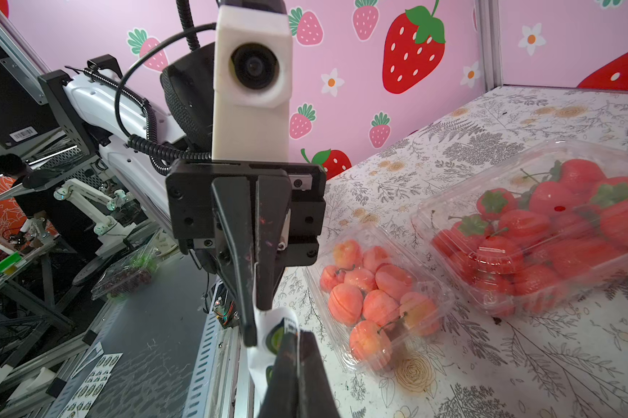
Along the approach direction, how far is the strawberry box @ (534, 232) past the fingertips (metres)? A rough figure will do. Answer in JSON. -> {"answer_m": 0.15}
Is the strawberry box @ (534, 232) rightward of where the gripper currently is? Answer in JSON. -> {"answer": true}
